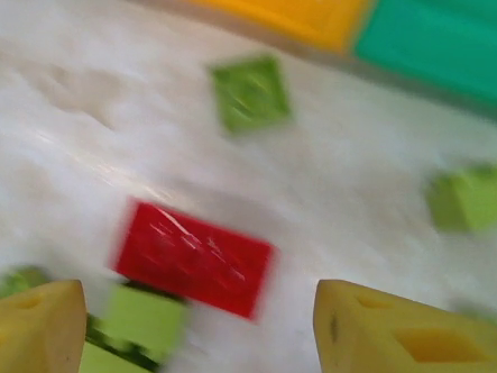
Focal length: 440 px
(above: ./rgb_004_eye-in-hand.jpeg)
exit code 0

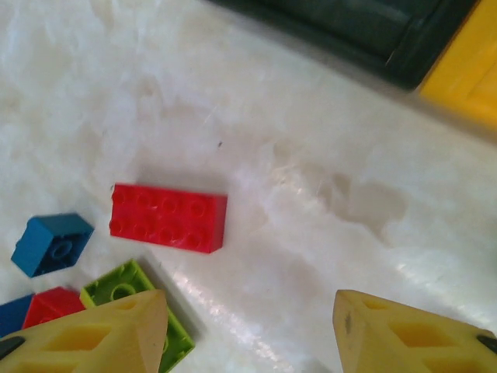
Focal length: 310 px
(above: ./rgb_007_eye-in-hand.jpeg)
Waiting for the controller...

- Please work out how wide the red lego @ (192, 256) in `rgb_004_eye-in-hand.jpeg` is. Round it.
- 0.03 m
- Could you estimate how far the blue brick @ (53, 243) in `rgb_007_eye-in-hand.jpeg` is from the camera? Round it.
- 0.18 m
